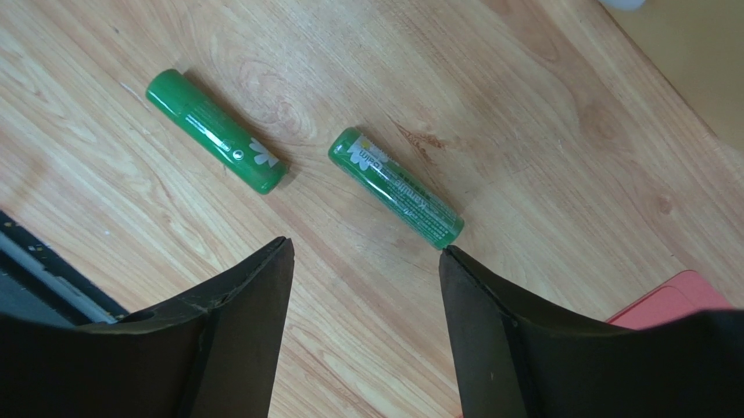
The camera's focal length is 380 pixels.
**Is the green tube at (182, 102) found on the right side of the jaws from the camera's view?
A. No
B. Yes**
A

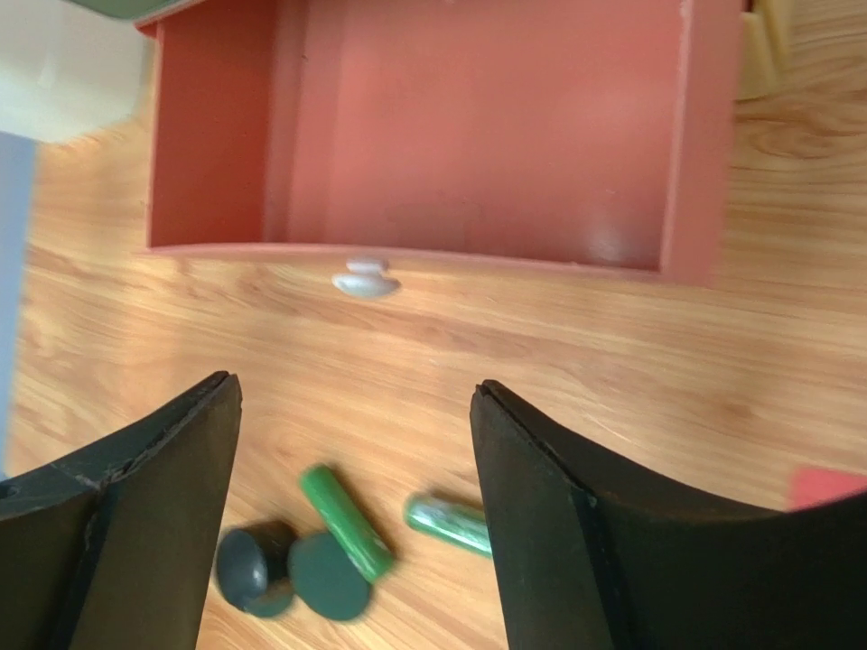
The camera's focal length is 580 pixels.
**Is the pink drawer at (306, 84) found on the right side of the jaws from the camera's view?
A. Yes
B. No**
B

